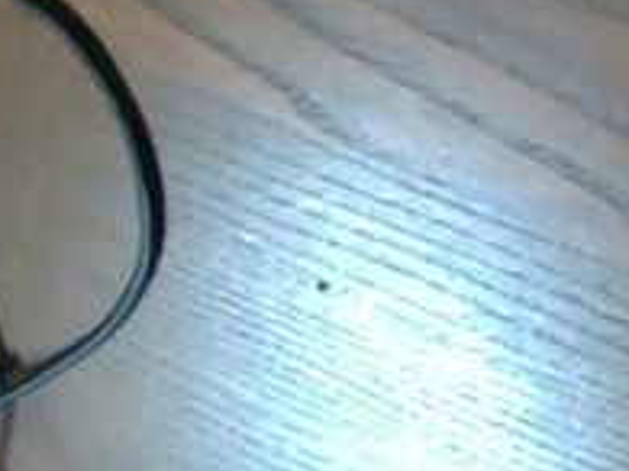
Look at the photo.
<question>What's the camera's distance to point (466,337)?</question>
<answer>around 0.260 m</answer>
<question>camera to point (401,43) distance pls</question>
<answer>around 0.241 m</answer>
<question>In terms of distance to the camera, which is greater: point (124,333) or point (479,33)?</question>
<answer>point (124,333)</answer>
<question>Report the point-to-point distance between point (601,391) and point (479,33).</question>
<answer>around 0.090 m</answer>
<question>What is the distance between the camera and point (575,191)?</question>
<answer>around 0.236 m</answer>
